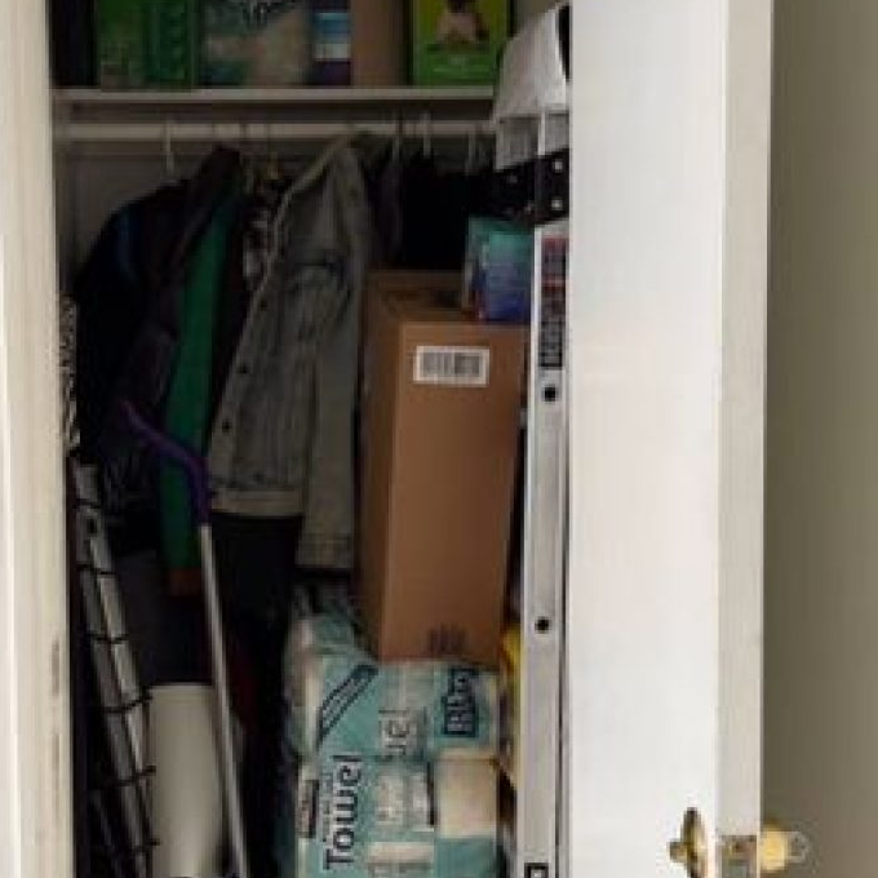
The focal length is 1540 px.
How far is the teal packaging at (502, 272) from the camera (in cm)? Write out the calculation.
Endpoints: (501, 219), (494, 323)
Physical size ≈ 14.1 cm
Apparent size = √((501 - 494)² + (323 - 219)²) = 104 px
Depth = focal length · physical size / apparent size = 1540 · 14.1 / 104 = 208.8 cm
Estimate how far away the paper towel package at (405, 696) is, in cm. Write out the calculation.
Endpoints: (285, 684), (498, 684)
Physical size ≈ 29.5 cm
Apparent size = 498 - 285 = 213 px
Depth = focal length · physical size / apparent size = 1540 · 29.5 / 213 = 213.3 cm
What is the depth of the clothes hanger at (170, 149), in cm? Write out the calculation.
Endpoints: (167, 122), (171, 177)
Physical size ≈ 10.5 cm
Apparent size = √((171 - 167)² + (177 - 122)²) = 55 px
Depth = focal length · physical size / apparent size = 1540 · 10.5 / 55 = 294.0 cm
